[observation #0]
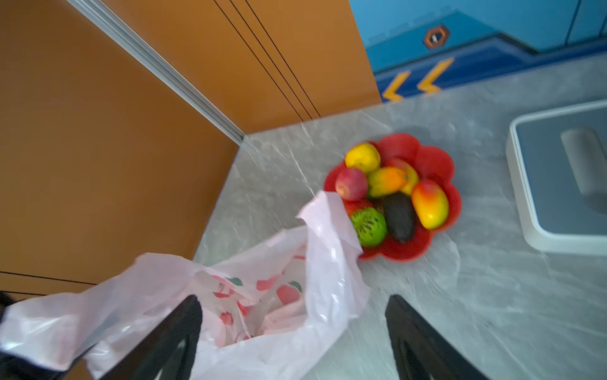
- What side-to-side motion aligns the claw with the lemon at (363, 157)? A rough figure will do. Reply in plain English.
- 14 cm right.
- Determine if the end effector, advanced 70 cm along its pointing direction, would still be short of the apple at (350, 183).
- no
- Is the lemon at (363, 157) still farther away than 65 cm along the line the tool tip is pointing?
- no
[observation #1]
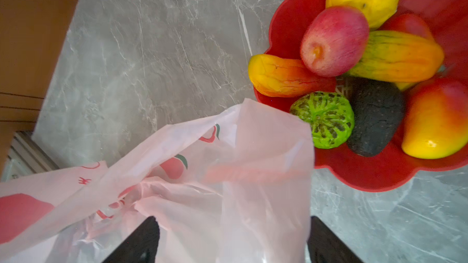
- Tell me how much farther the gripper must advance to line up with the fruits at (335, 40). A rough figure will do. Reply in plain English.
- 11 cm more.
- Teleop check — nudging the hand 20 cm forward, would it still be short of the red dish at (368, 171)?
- no
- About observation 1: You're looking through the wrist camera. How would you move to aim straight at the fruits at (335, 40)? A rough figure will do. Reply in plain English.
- 10 cm right and 8 cm up, then it's aligned.
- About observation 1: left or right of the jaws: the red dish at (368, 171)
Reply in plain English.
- I'd say right.
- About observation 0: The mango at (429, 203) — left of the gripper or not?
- no
